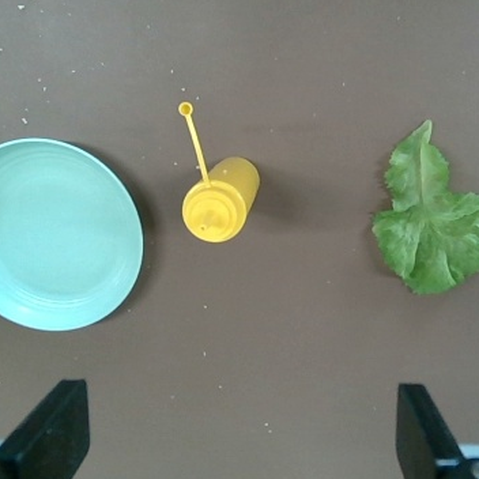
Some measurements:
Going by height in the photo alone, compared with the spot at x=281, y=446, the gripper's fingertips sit higher.
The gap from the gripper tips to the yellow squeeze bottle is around 8.8 in.
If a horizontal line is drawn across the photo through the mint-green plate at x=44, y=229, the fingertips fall below it.
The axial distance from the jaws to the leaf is 14.1 in.
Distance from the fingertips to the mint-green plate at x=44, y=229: 17.5 in.
